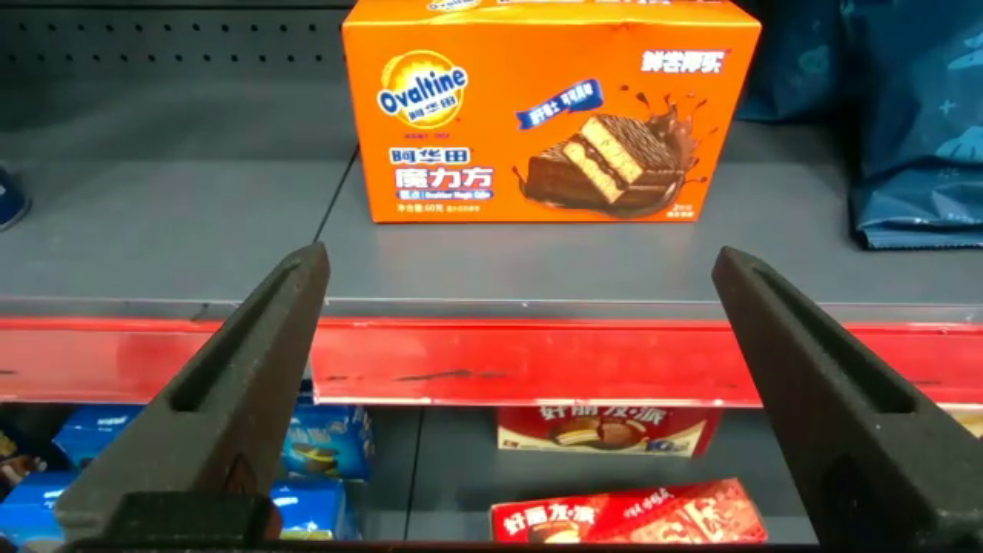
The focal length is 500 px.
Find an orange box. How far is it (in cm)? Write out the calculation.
Pixel: (547, 112)
Edges: (355, 111), (731, 111)
Apparent span = 731 - 355 = 376 px
True span ≈ 18.4 cm
Distance = focal length · true span / apparent span = 500 · 18.4 / 376 = 24.5 cm
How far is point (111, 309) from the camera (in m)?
0.225
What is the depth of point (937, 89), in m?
0.261
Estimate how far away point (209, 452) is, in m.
0.067
